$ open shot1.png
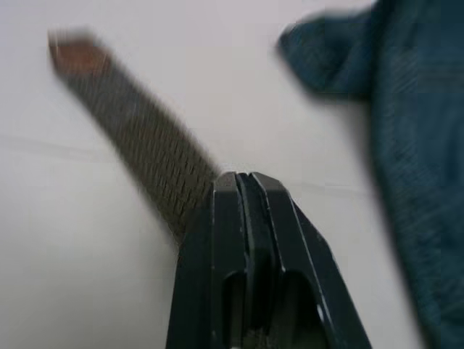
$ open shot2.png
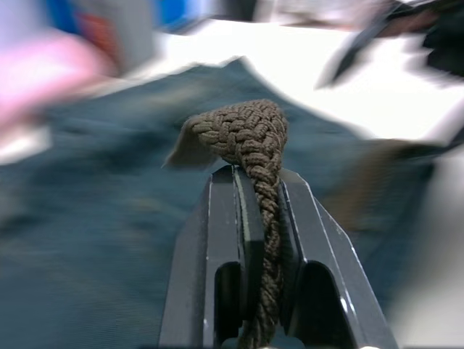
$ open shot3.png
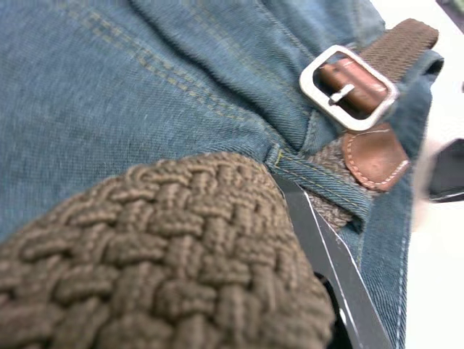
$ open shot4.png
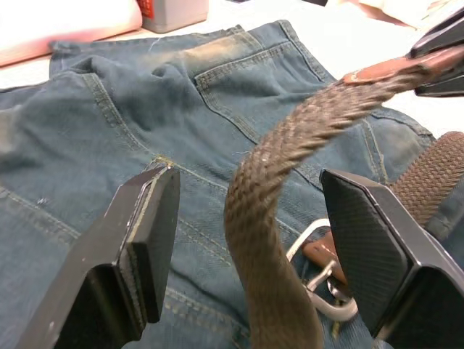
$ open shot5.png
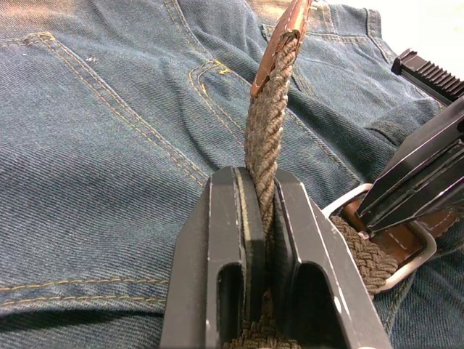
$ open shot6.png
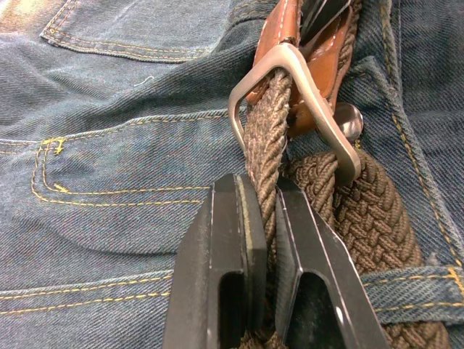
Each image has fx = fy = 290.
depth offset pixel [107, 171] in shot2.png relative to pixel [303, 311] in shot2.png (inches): 8.9
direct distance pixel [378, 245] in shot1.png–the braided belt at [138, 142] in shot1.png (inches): 4.1
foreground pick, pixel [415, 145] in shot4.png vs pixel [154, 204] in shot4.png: pixel [154, 204] in shot4.png
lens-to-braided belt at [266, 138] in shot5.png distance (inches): 2.9
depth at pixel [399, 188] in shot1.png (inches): 5.0
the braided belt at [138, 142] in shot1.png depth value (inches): 4.8
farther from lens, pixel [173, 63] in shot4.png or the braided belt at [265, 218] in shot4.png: pixel [173, 63] in shot4.png
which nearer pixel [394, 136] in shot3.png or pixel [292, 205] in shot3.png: pixel [292, 205] in shot3.png
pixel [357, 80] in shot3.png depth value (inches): 4.6
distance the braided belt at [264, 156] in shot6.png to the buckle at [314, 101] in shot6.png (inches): 0.8
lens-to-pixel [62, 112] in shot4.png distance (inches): 9.3
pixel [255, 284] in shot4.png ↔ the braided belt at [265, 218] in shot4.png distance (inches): 0.8
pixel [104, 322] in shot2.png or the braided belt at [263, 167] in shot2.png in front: braided belt at [263, 167] in shot2.png
